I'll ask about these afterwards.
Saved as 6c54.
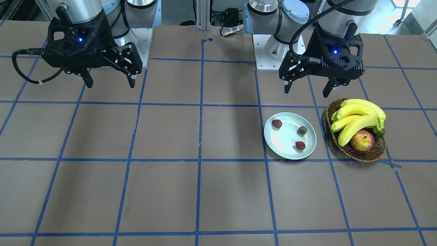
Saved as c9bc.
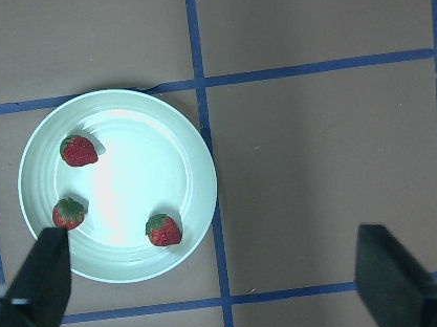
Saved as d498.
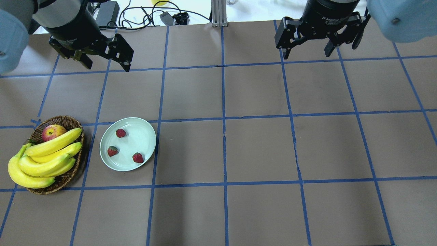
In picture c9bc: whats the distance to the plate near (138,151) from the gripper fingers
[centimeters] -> 34.1 cm
